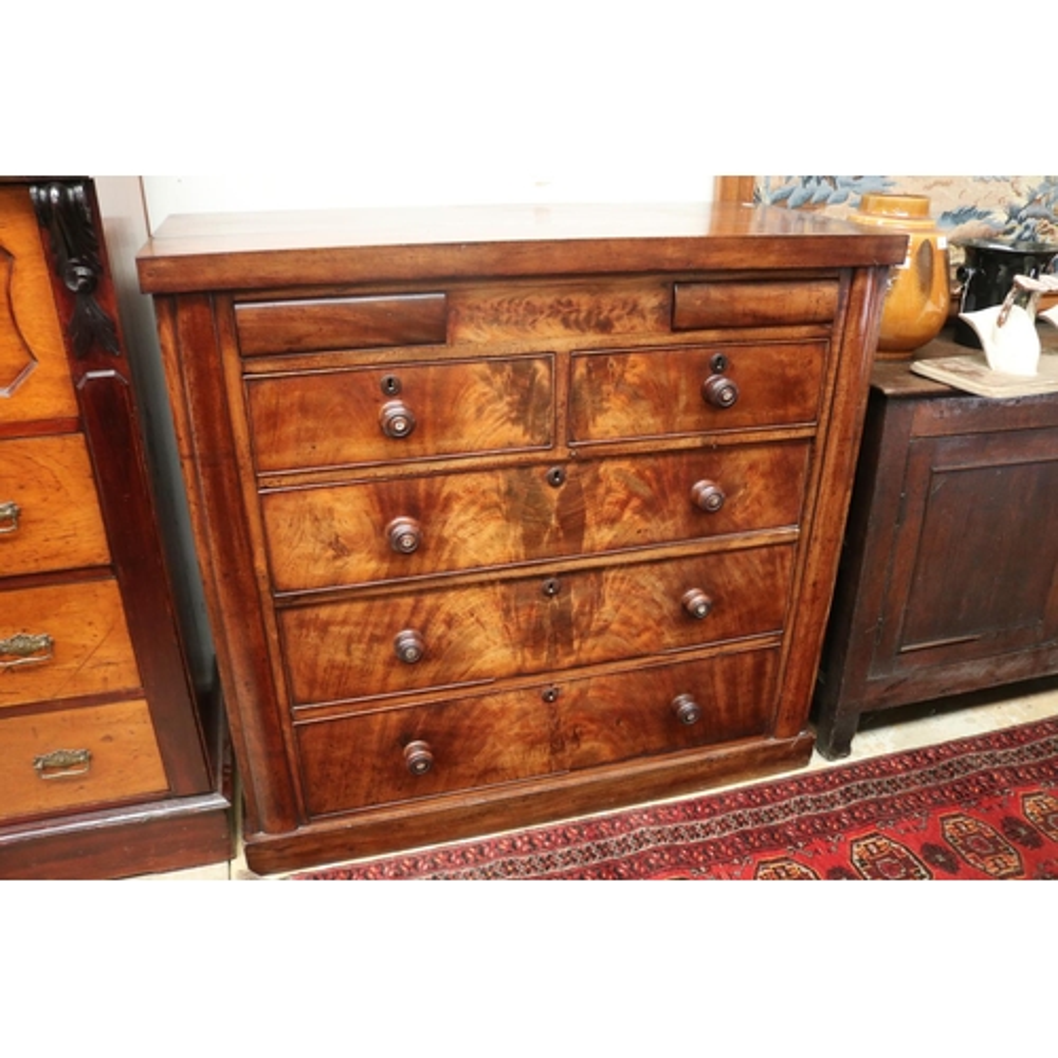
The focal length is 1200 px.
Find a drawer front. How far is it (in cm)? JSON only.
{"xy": [527, 515], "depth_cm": 207.2}
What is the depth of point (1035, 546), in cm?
245.5
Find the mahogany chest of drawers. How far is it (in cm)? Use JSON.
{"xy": [513, 504], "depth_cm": 205.7}
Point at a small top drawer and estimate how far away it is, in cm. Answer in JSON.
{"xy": [400, 413], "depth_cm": 190.7}
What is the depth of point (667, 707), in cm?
234.8
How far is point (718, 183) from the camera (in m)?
2.491
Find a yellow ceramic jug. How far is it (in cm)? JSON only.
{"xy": [913, 276], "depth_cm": 231.1}
